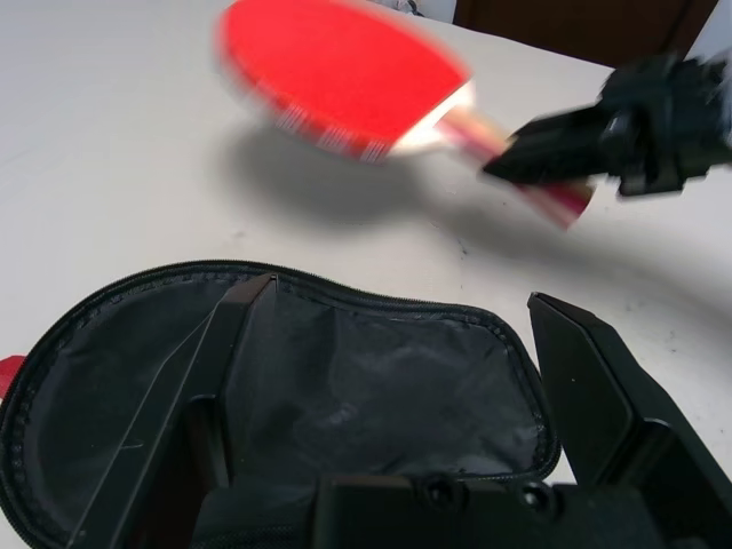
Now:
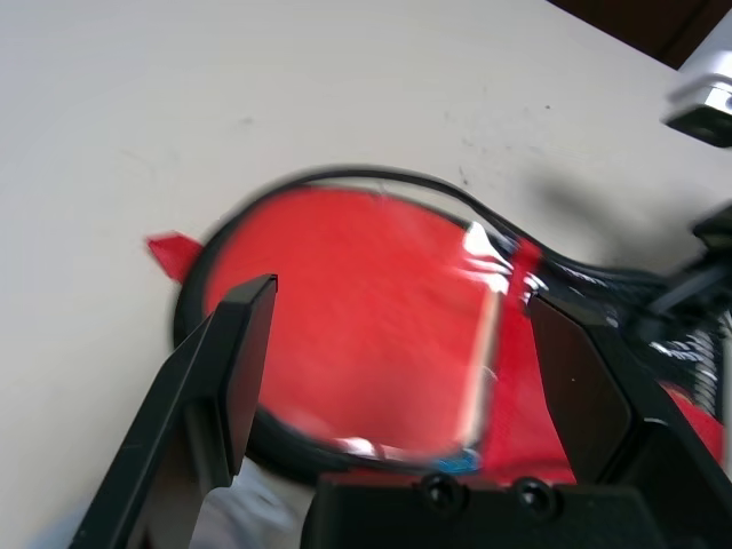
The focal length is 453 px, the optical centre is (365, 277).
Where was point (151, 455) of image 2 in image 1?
on the gripper
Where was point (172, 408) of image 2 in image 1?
on the gripper
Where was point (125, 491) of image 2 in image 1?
on the gripper
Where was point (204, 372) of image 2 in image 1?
on the gripper
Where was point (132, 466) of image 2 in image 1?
on the gripper
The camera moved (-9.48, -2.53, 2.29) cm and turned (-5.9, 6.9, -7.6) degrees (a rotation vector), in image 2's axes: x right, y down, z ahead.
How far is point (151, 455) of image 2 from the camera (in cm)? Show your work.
Same point in image 1: it moves with the camera, so can't triangulate
Estimated depth ≈ 6.5 cm
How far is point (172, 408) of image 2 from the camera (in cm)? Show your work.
Same point in image 1: it moves with the camera, so can't triangulate
Estimated depth ≈ 7.4 cm
